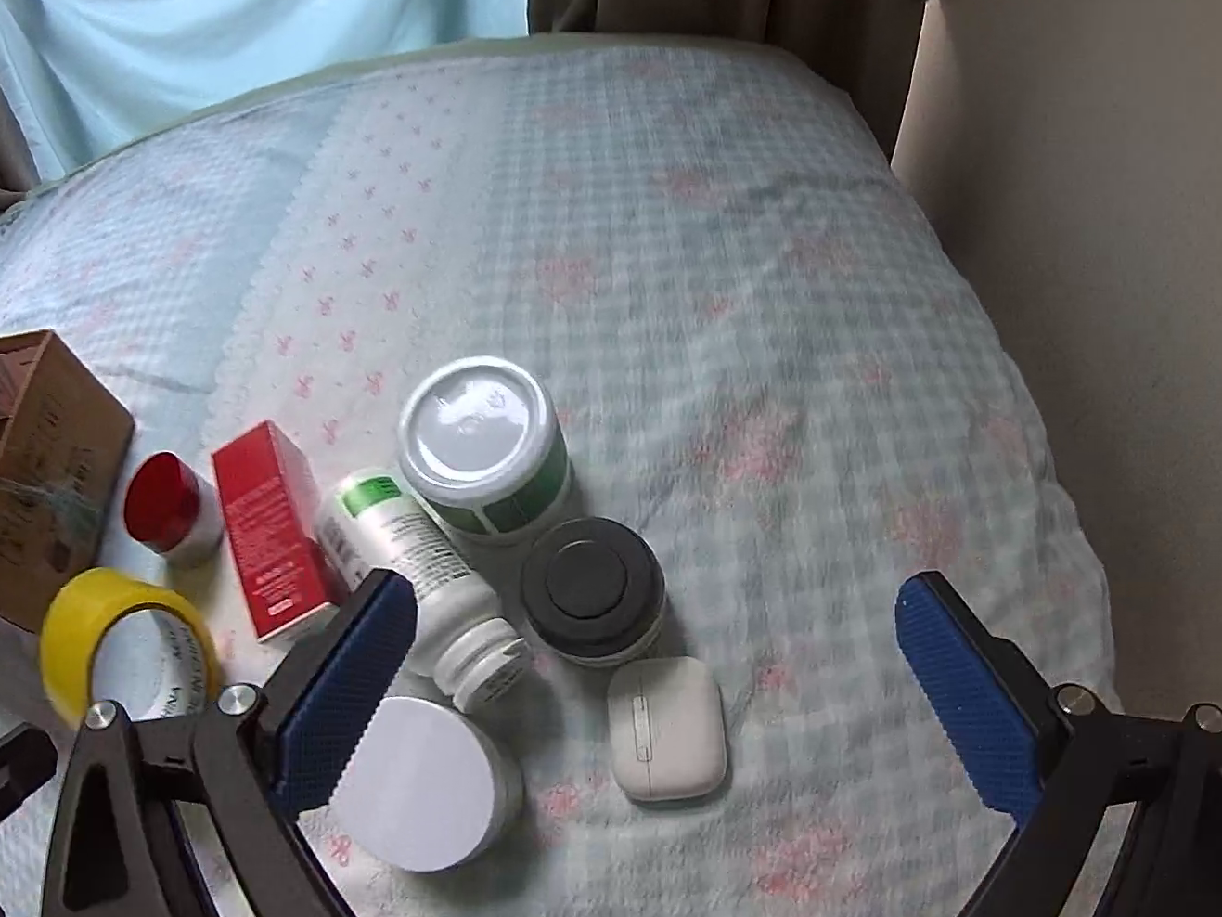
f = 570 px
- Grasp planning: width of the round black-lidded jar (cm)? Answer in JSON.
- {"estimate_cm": 5.2}
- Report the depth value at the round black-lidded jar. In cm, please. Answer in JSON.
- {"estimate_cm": 19.8}
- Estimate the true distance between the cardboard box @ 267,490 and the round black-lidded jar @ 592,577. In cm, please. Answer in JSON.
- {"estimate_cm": 15.7}
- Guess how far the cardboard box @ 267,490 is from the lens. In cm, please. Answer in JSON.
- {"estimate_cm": 21.6}
